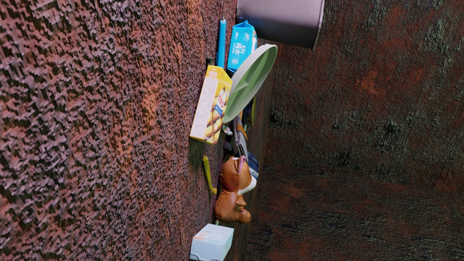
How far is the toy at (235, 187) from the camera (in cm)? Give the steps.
Edge pixels: (241, 155), (231, 223)
Physical size ≈ 19.8 cm
Apparent size = √((241 − 231)² + (223 − 155)²) = 69 px
Focal length ≈ 330 px
Depth = focal length × physical size / apparent size = 330 × 19.8 / 69 = 94.7 cm
